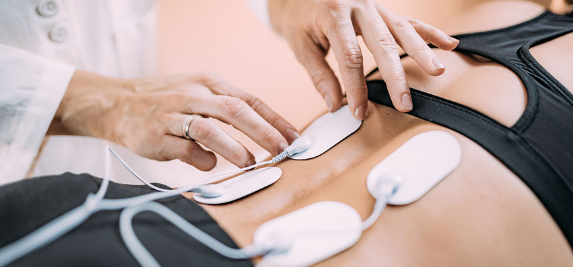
camera to the white electrode pad near <418, 165> distance pls
[centimetres] Roughly is fine. Leave out the unit.
Answer: 33
What's the depth to the spot at <4, 63>, in centimetres? Roughly is fine. Leave out the unit.
Answer: 43
What's the depth to the cable connector near <294, 148>, in centimetres? Roughly is fine. Leave out the unit.
Answer: 40
How much extra depth does the spot at <343, 142> have over the spot at <458, 148>, in centimetres? Roughly is fine. Leave out the unit.
Answer: 7
Find the depth of the spot at <433, 159>. [centimetres] Roughly is fine. Leave out the unit.
Answer: 34
